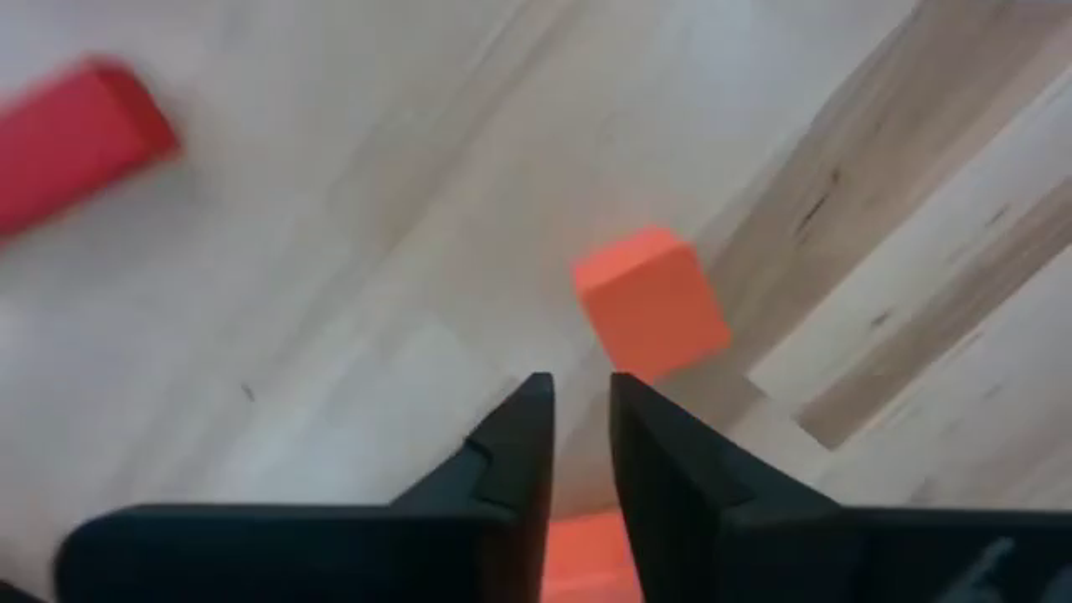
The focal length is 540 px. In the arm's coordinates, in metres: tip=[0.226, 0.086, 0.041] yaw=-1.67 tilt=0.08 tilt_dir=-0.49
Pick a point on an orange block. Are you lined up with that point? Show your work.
Orange block: pixel (645, 292)
Going straight down, the gripper lands at: (568, 317)
Gap right in the picture ≈ 0.017 m
Gap up in the picture ≈ 0.015 m
Picture right, in the arm's axes = (cos(yaw), sin(yaw)) = (cos(-1.67), sin(-1.67)) = (-0.099, -0.995)
Picture up, in the arm's axes = (-sin(yaw), cos(yaw)) = (0.995, -0.099)
Move = gap right · picture right + gap up · picture up = 0.017 · (-0.099, -0.995) + 0.015 · (0.995, -0.099) = (0.013, -0.018) m
Goal = tip + move = (0.226, 0.086) + (0.013, -0.018) = (0.239, 0.068) m
Distance to move = √(0.013² + (-0.018)²) = 0.022 m
Lined up (within 0.02 m)? 0.022 ≥ 0.02, so no
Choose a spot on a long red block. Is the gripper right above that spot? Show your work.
Long red block: pixel (87, 131)
Going straight down, the gripper lands at: (568, 317)
Gap right in the picture ≈ -0.119 m
Gap up in the picture ≈ 0.055 m
Picture right, in the arm's axes = (cos(yaw), sin(yaw)) = (cos(-1.67), sin(-1.67)) = (-0.099, -0.995)
Picture up, in the arm's axes = (-sin(yaw), cos(yaw)) = (0.995, -0.099)
Move = gap right · picture right + gap up · picture up = -0.119 · (-0.099, -0.995) + 0.055 · (0.995, -0.099) = (0.067, 0.113) m
Goal = tip + move = (0.226, 0.086) + (0.067, 0.113) = (0.293, 0.199) m
Distance to move = √(0.067² + 0.113²) = 0.131 m
Lined up (within 0.02 m)? 0.131 ≥ 0.02, so no
